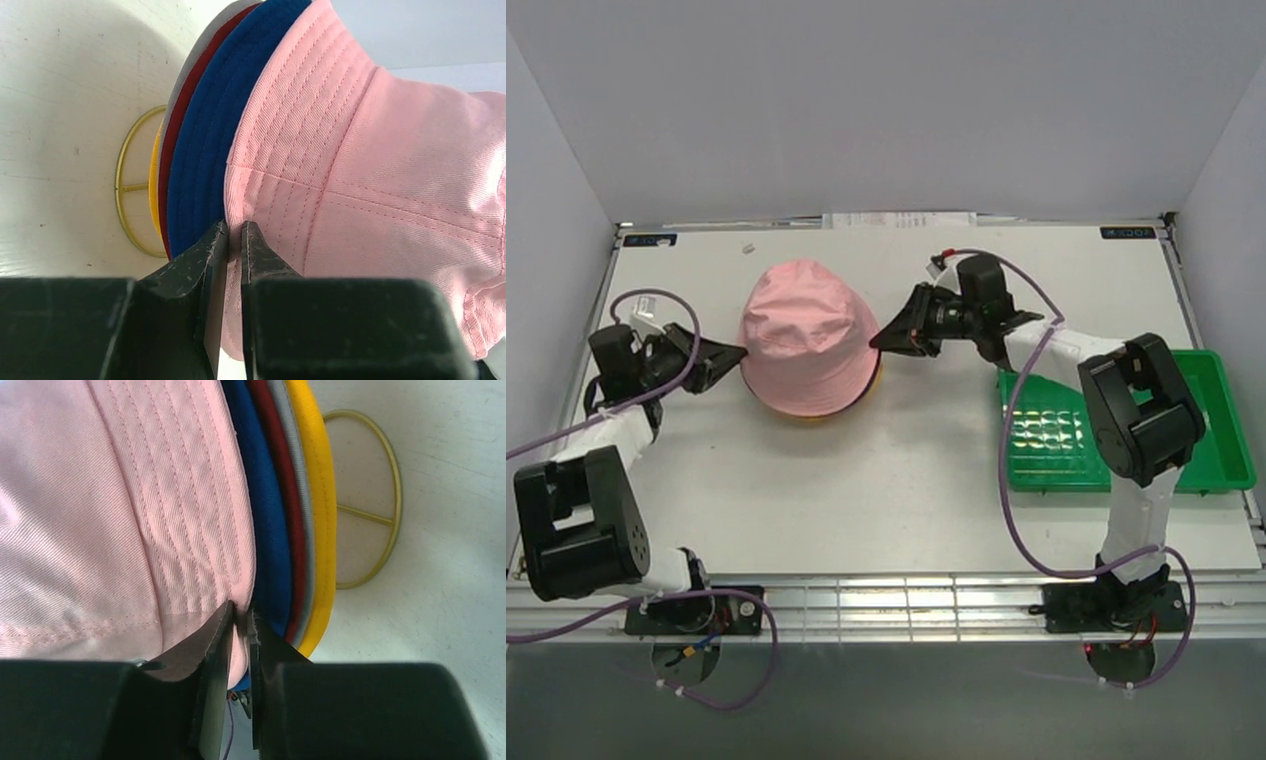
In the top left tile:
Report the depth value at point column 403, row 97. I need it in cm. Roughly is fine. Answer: Close to 15 cm.
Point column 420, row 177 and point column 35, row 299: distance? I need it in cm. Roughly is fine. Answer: It's about 14 cm.
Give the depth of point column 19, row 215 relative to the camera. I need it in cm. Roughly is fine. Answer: I'd say 18 cm.
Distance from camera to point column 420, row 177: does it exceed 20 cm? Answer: No
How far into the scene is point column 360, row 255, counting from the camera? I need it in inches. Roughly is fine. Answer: It's about 5 in away.
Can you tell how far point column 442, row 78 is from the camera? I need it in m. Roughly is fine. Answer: That's 0.84 m.
